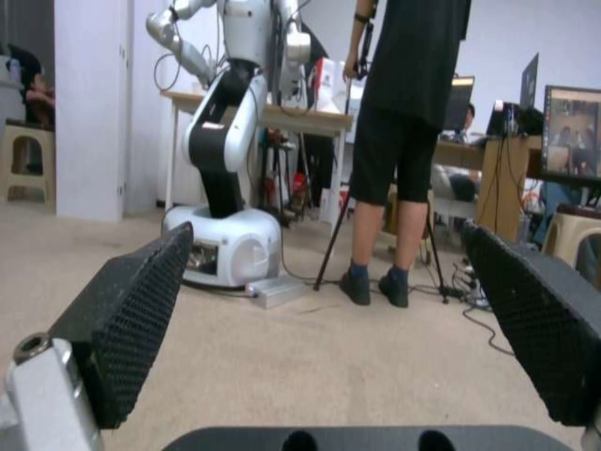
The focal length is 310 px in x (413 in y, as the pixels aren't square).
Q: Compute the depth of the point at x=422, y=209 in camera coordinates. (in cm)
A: around 127.4 cm
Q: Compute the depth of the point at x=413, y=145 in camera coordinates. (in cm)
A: around 122.7 cm
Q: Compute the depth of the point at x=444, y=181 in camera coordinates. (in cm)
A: around 220.7 cm
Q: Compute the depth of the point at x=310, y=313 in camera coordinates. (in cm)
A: around 112.3 cm
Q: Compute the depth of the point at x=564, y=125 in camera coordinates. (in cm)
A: around 136.0 cm
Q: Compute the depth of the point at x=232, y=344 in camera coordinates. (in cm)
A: around 88.6 cm
